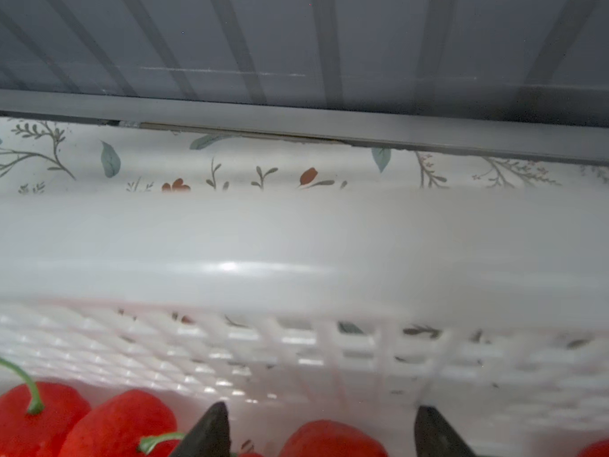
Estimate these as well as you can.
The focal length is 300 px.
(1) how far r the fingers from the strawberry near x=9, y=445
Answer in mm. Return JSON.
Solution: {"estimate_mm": 111}
